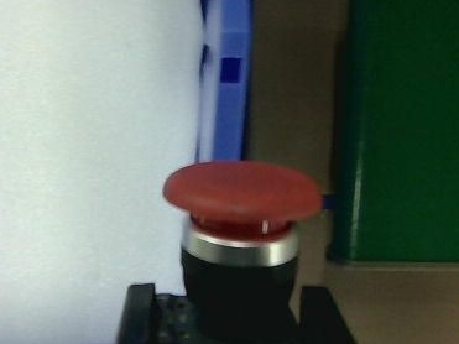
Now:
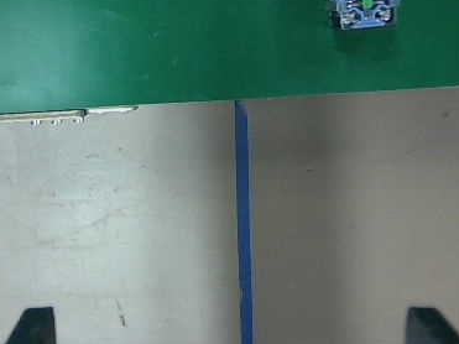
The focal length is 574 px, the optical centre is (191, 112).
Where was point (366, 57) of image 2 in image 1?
out of view
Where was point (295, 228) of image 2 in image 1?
out of view
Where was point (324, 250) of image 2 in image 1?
out of view
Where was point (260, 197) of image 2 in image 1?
out of view
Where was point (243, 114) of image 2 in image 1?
out of view
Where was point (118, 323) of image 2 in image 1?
out of view
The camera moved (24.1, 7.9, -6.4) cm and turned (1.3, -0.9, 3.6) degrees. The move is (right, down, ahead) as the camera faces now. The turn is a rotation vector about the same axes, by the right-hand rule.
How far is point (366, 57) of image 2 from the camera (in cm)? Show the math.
In image 1: out of view, so can't triangulate
Depth ≈ 37.4 cm
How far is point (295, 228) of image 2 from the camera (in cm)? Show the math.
In image 1: out of view, so can't triangulate
Depth ≈ 46.4 cm
